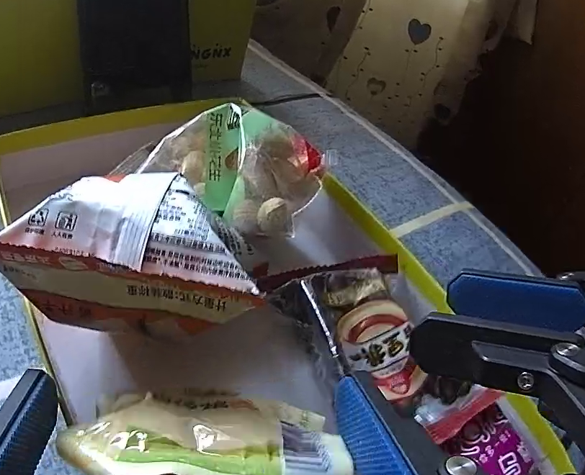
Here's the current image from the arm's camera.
### Say the depth of the spot at pixel (x=451, y=160). Use inches.
Maybe 37.6 inches.

### Estimate the distance between the camera and the spot at pixel (x=385, y=163). Use inches.
It's about 12.5 inches away.

### Give me the range from the camera to the spot at pixel (x=70, y=202). Use inches.
Close to 4.6 inches.

### The spot at pixel (x=516, y=355) is how far from the camera? Use inches.
The camera is 4.2 inches from the spot at pixel (x=516, y=355).

### What's the 3D distance the spot at pixel (x=516, y=355) to the spot at pixel (x=71, y=306)? Use inches.
5.0 inches or so.

